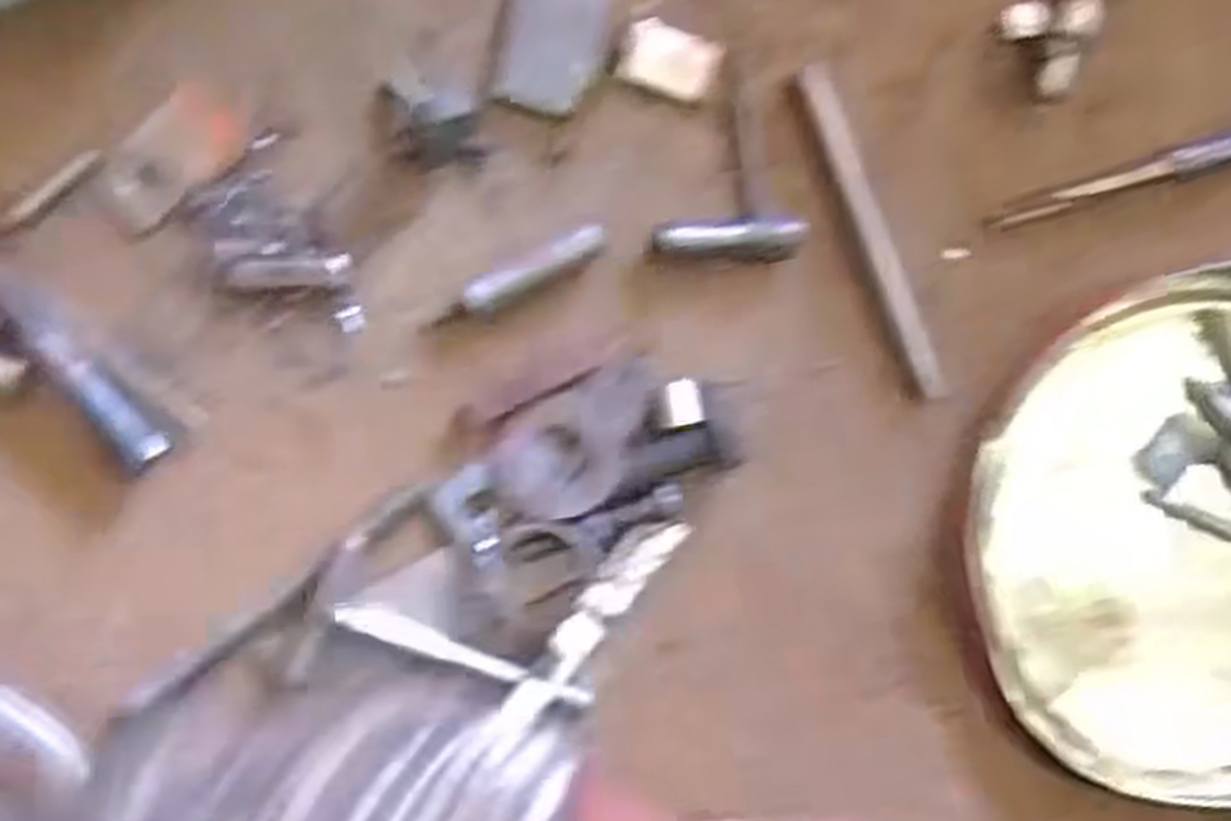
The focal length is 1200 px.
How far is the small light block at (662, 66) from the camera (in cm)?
41.6
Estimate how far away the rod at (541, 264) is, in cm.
41.1
